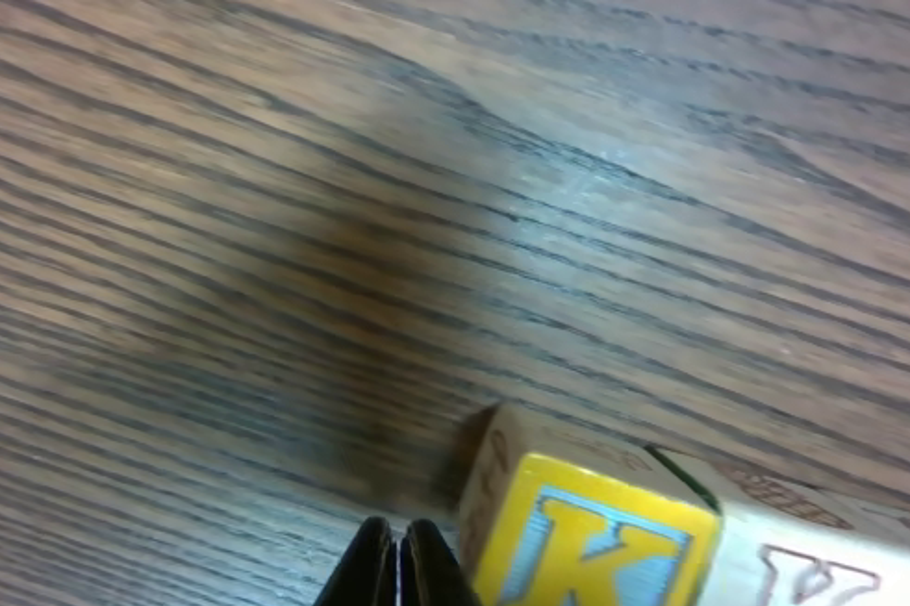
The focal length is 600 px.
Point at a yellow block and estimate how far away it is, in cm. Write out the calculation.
Pixel: (592, 547)
Edge pixels: (483, 527), (697, 586)
Size in pixels = sqrt((697 - 483)**2 + (586 - 527)**2) = 222 px
Actual size ~ 3.0 cm
Depth = focal length * actual size / size in pixels = 600 * 3.0 / 222 = 8.1 cm
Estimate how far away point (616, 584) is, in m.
0.082
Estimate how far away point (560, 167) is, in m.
0.108
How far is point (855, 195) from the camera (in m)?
0.106
